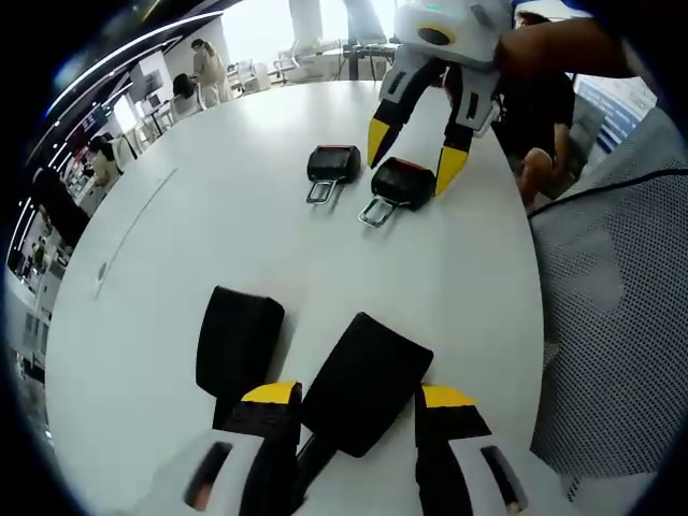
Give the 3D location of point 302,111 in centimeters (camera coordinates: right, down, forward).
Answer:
(-9.9, -30.8, 34.1)

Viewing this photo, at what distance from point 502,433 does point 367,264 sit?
6.58 inches

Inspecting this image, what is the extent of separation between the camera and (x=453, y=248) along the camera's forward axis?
177mm

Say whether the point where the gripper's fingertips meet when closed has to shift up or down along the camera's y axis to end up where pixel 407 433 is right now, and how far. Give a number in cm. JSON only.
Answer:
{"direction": "down", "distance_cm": 4.2}

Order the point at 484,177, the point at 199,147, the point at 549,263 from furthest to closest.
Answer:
the point at 199,147
the point at 484,177
the point at 549,263

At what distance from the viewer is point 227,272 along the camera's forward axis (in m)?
0.18

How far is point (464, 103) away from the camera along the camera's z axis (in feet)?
0.43

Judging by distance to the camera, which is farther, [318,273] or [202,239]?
[202,239]

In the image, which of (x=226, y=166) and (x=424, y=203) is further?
(x=226, y=166)

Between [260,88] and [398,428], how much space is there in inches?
169.78

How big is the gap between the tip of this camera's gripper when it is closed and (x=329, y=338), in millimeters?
43

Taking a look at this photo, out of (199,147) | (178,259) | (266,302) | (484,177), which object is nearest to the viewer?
(266,302)

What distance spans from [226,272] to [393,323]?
14.8 cm

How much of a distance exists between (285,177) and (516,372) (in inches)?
11.46

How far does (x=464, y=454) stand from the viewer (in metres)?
0.04

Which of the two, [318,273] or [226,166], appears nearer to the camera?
[318,273]

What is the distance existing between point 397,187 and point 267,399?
7.09 inches

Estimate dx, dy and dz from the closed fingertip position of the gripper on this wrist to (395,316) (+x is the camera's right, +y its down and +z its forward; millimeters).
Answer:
(24, -29, 39)

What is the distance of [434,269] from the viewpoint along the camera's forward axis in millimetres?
170

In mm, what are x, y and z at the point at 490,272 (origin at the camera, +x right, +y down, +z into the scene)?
(112, -2, 165)

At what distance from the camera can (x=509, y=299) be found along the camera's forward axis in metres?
0.15

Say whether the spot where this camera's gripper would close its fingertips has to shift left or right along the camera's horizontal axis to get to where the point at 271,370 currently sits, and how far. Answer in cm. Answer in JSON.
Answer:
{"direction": "left", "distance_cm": 6.1}

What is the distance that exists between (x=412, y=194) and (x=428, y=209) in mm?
27

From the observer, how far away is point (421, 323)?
0.15 meters

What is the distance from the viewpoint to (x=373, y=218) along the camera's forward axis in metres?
0.20

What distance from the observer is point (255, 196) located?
0.23m

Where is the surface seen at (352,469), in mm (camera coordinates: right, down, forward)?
(-2, 124, 106)
